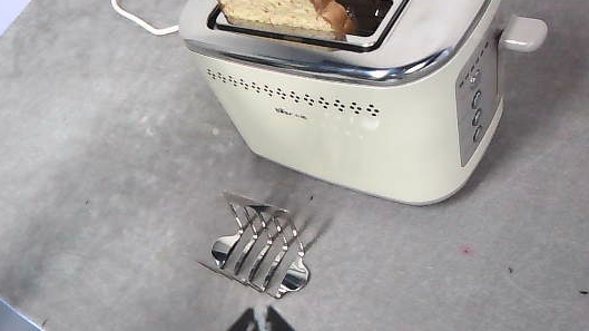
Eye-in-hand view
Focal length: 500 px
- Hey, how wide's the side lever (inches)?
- 1.1in
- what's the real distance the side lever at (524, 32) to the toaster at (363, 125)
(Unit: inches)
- 5.0in
